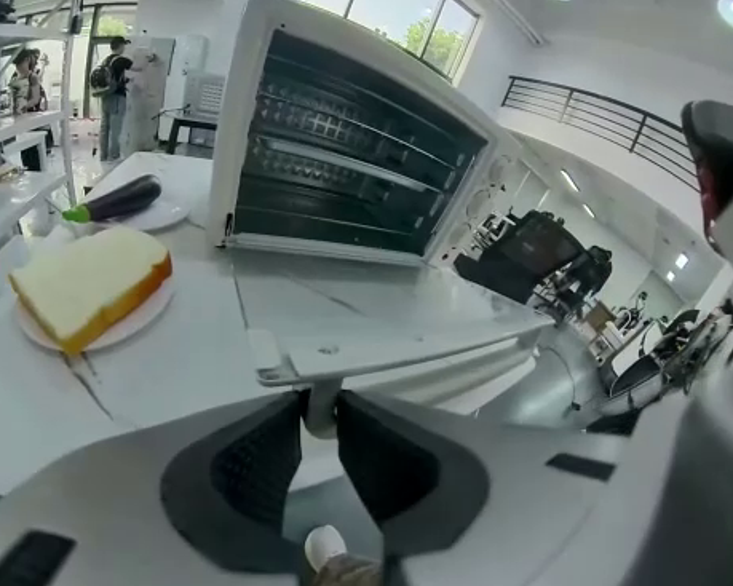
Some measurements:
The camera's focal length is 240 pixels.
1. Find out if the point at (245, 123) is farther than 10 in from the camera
No.
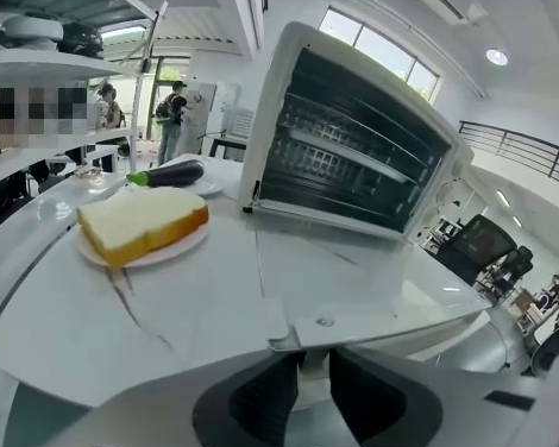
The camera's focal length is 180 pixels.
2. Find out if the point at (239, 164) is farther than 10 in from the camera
Yes.
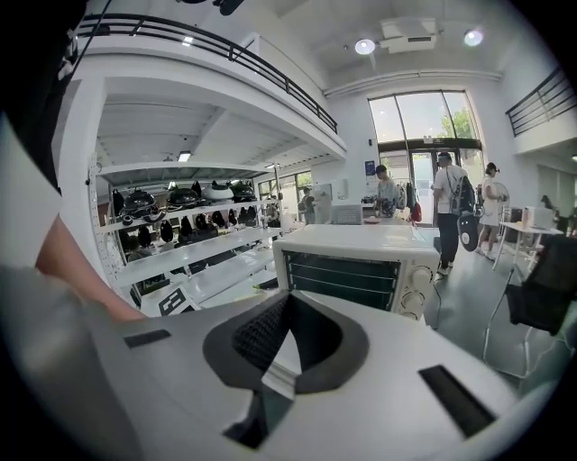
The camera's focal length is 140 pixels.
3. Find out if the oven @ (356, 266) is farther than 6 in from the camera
Yes.
